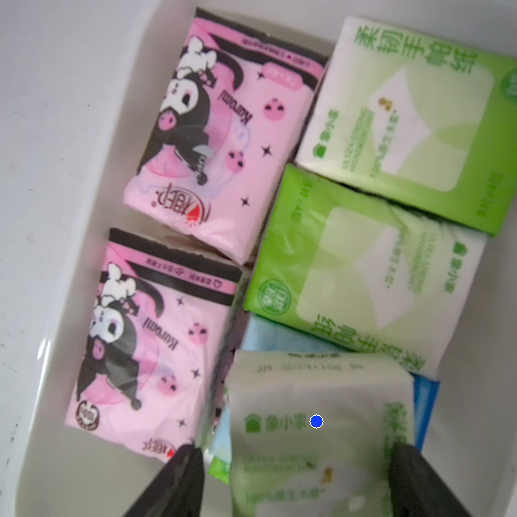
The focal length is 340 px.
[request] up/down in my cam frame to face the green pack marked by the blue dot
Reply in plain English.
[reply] Going by the hand-eye camera, the hand must shift toward the green pack marked by the blue dot up.
